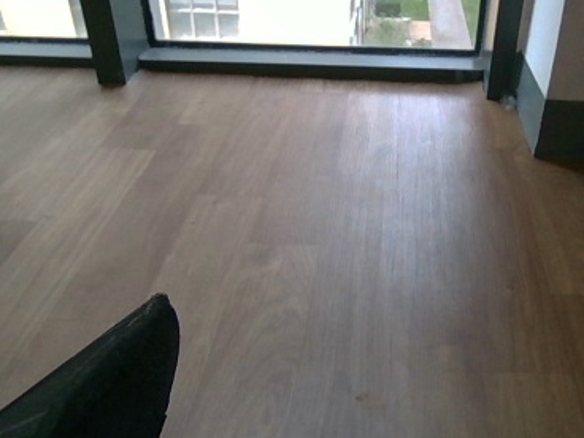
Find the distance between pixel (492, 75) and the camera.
approximately 126.4 cm
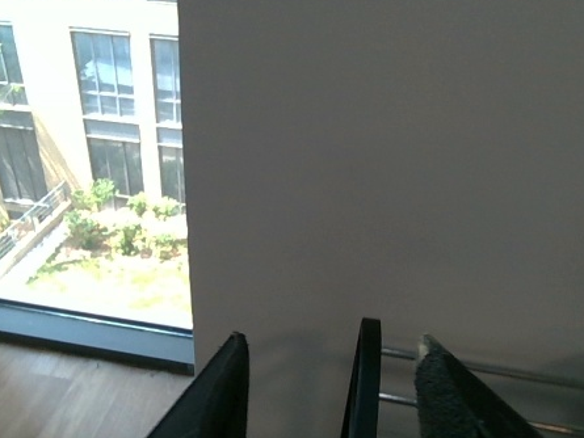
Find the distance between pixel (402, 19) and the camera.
approximately 38.1 cm
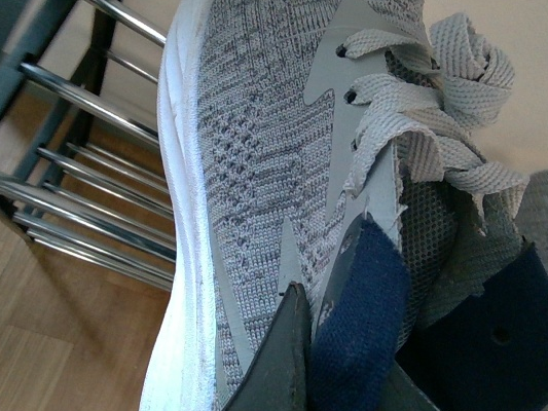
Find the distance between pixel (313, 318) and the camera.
approximately 7.5 cm
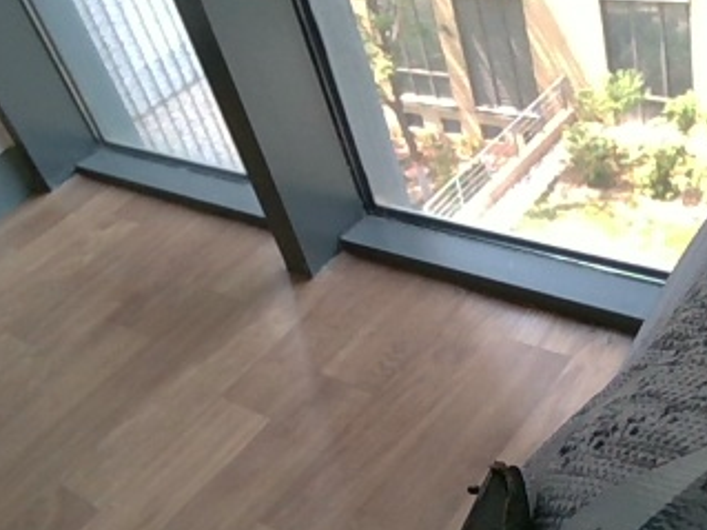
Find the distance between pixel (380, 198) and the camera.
approximately 160.0 cm
